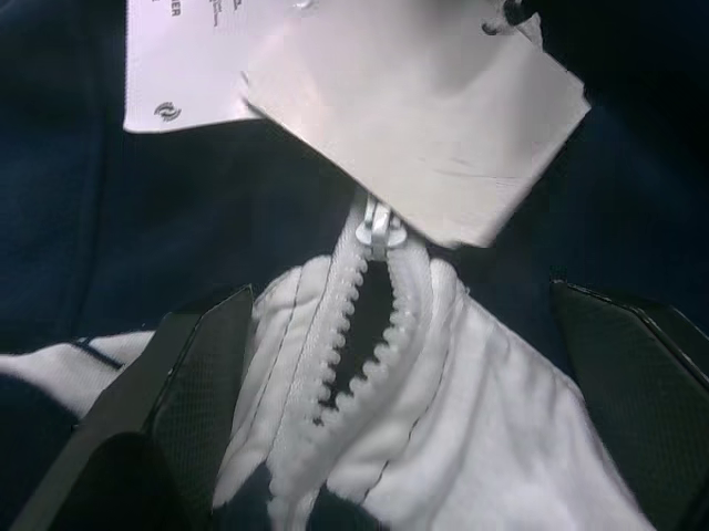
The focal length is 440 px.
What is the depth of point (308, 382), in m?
0.086
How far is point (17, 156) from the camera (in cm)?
10.6
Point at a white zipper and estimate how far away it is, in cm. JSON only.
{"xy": [308, 447], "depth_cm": 7.9}
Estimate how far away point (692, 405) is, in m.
0.061
